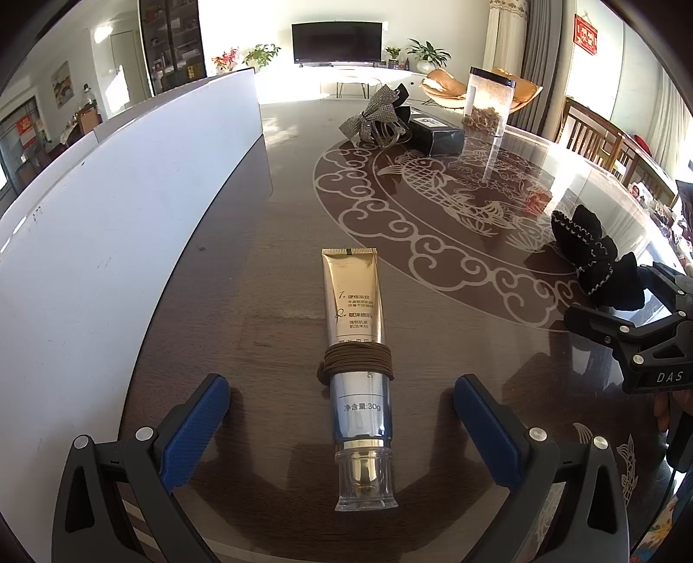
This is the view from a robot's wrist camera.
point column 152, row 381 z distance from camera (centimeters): 11.7
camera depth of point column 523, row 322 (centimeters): 13.6
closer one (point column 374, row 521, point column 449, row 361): point column 374, row 521
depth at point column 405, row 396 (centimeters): 11.6
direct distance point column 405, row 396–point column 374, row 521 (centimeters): 6.1
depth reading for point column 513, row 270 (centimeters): 16.1
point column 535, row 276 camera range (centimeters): 15.8
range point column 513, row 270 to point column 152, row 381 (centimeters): 24.1
